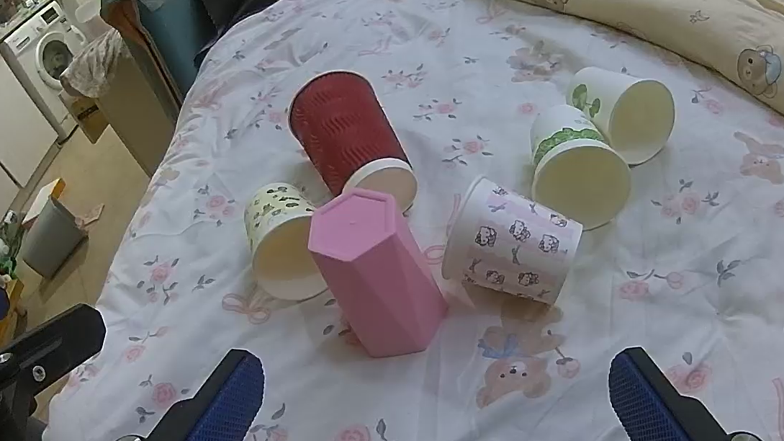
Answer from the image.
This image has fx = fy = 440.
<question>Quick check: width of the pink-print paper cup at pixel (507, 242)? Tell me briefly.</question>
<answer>Approximately 0.071 m.</answer>
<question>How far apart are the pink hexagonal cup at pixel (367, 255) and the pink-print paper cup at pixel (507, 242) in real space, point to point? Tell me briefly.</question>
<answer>Close to 0.081 m.</answer>
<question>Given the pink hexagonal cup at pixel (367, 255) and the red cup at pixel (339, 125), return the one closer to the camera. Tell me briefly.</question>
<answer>I'd say the pink hexagonal cup.</answer>
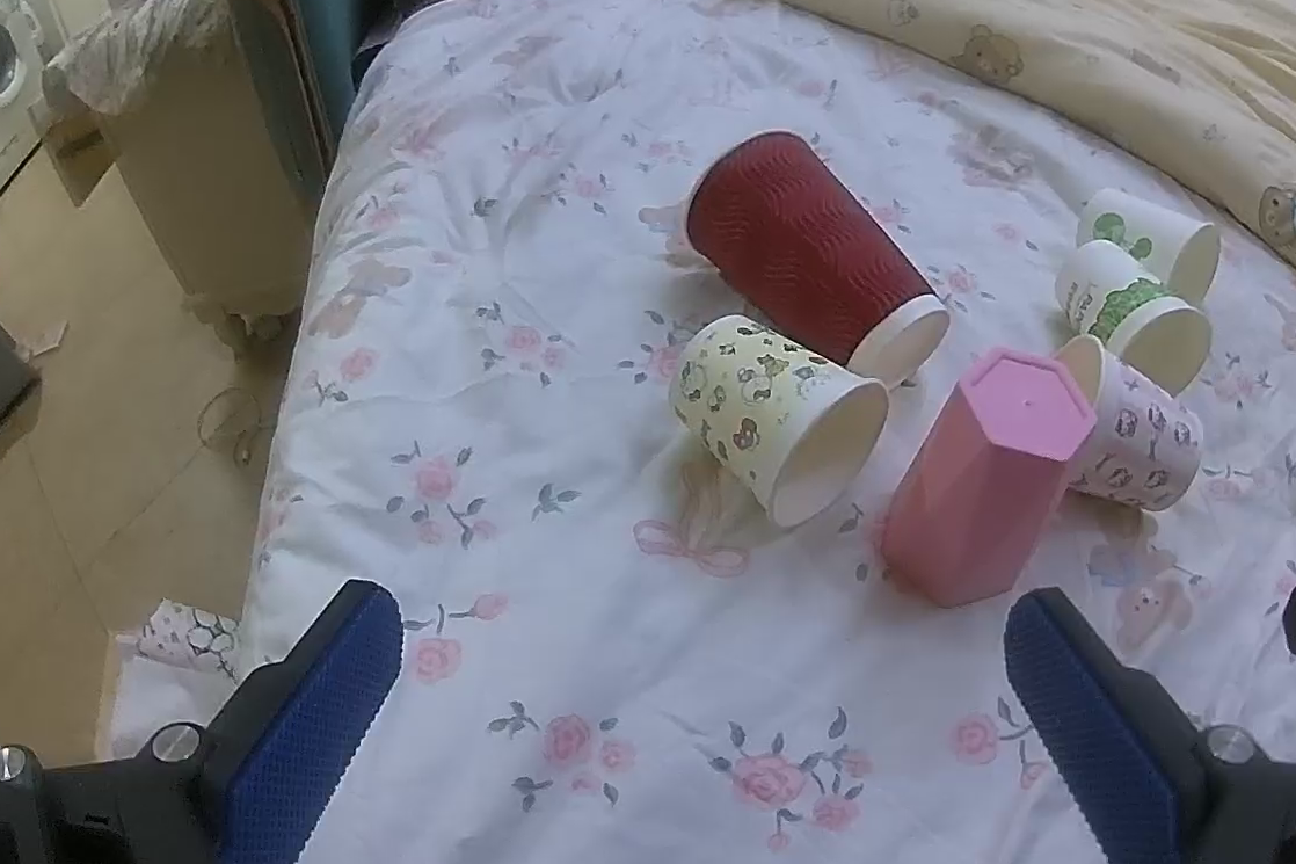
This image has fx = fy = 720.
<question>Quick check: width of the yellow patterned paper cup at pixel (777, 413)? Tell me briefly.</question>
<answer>Approximately 0.057 m.</answer>
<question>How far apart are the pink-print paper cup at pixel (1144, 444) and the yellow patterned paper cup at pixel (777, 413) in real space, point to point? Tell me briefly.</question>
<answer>Close to 0.163 m.</answer>
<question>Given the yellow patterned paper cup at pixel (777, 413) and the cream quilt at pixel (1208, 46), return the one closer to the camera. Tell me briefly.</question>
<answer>I'd say the yellow patterned paper cup.</answer>
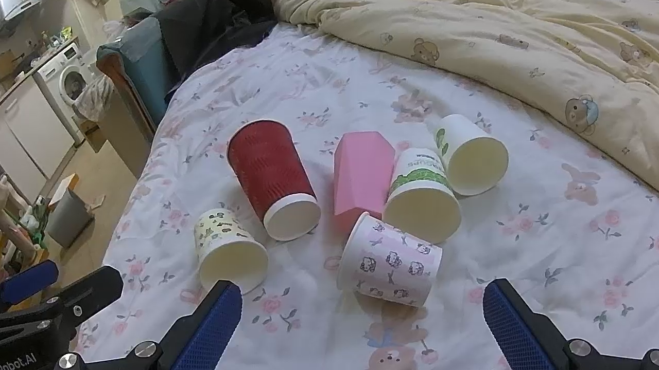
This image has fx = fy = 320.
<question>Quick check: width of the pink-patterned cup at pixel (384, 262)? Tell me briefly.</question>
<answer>Approximately 0.072 m.</answer>
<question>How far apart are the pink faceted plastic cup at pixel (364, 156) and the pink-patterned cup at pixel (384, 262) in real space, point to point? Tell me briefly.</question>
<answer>Close to 0.124 m.</answer>
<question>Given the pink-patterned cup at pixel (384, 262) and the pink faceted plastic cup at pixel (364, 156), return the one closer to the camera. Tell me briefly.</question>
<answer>I'd say the pink-patterned cup.</answer>
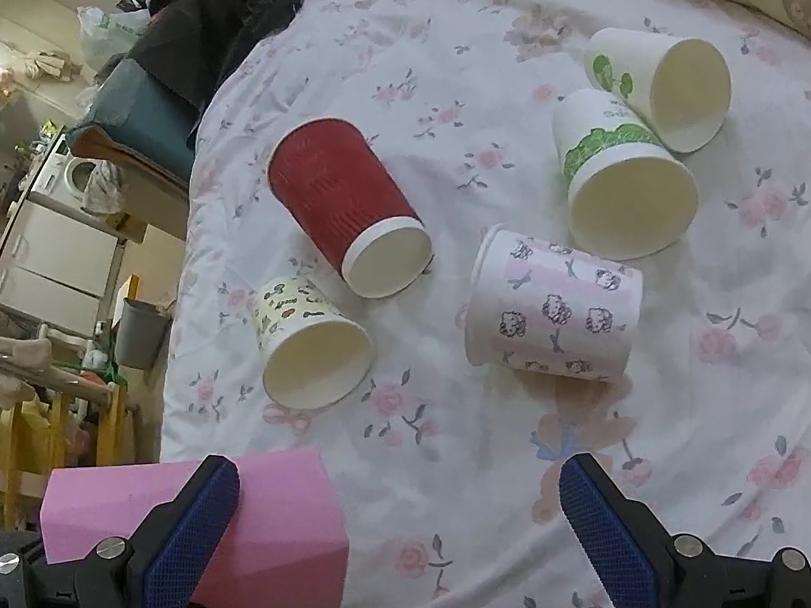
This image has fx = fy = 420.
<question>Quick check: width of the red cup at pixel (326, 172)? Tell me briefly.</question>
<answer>Approximately 0.067 m.</answer>
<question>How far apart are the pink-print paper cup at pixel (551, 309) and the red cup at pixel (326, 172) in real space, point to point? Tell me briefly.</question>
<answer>Close to 0.180 m.</answer>
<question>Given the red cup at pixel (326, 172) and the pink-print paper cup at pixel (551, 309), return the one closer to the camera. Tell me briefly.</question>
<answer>I'd say the pink-print paper cup.</answer>
